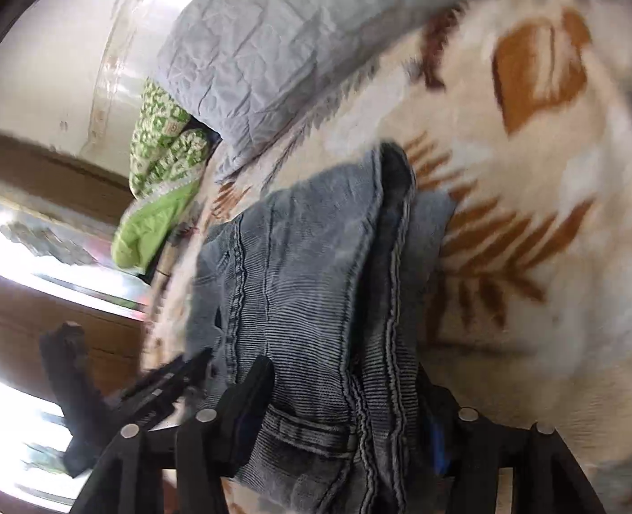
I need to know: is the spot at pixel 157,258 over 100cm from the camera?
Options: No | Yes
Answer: No
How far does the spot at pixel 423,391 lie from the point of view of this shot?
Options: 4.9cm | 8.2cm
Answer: 8.2cm
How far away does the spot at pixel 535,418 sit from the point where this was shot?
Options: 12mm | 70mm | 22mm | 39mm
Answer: 70mm
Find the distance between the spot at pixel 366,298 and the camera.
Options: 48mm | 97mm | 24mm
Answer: 97mm
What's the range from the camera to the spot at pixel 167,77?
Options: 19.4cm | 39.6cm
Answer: 39.6cm
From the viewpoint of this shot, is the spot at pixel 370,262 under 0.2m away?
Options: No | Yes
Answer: Yes
